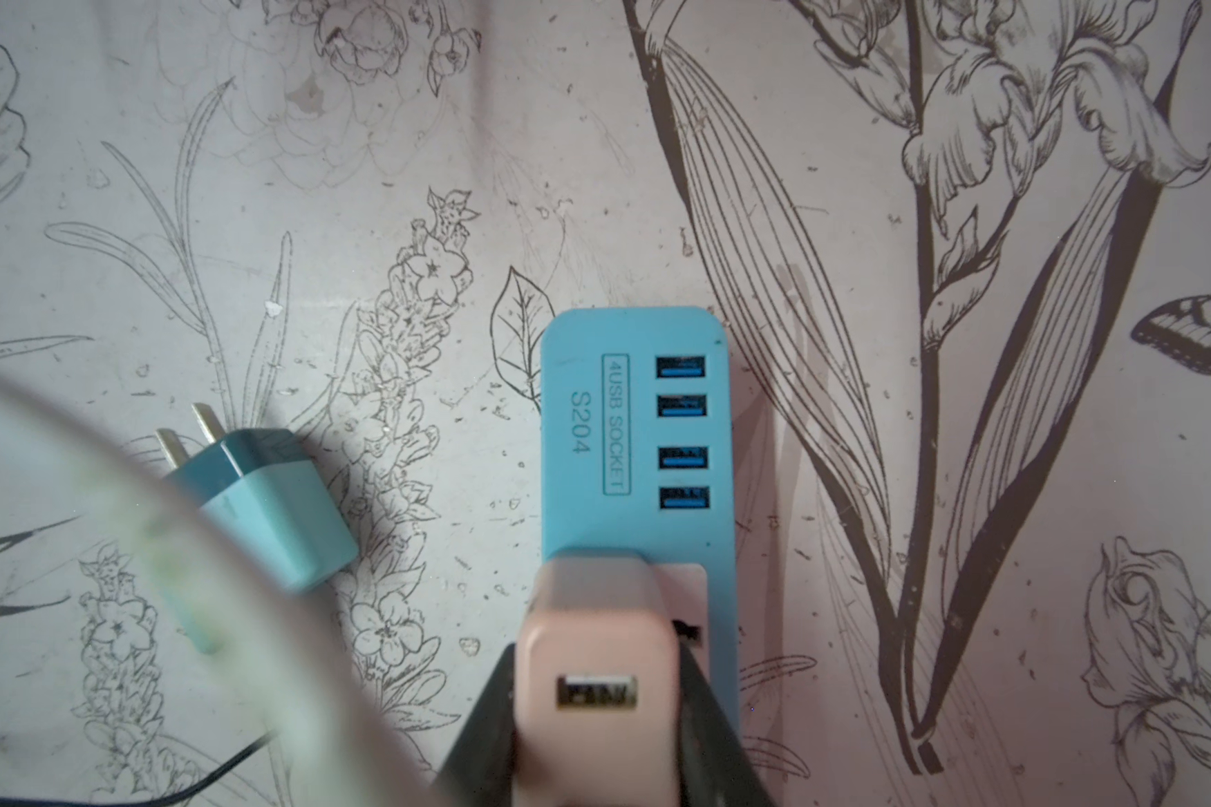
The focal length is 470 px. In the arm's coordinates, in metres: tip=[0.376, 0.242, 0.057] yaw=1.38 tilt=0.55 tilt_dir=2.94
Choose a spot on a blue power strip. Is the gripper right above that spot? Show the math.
Blue power strip: at (636, 367)
Going straight down, the gripper lands at: (597, 672)
Gap right in the picture ≈ 0.009 m
Gap up in the picture ≈ 0.063 m
Picture right, in the arm's axes = (cos(yaw), sin(yaw)) = (cos(1.38), sin(1.38)) = (0.190, 0.982)
Picture up, in the arm's axes = (-sin(yaw), cos(yaw)) = (-0.982, 0.190)
Move = gap right × picture right + gap up × picture up = 0.009 × (0.190, 0.982) + 0.063 × (-0.982, 0.190) = (-0.060, 0.021) m
Target = tip + move = (0.376, 0.242) + (-0.060, 0.021) = (0.316, 0.263) m
Length of the move = √((-0.060)² + 0.021²) = 0.064 m
Lined up (within 0.02 m)? 0.064 ≥ 0.02, so no
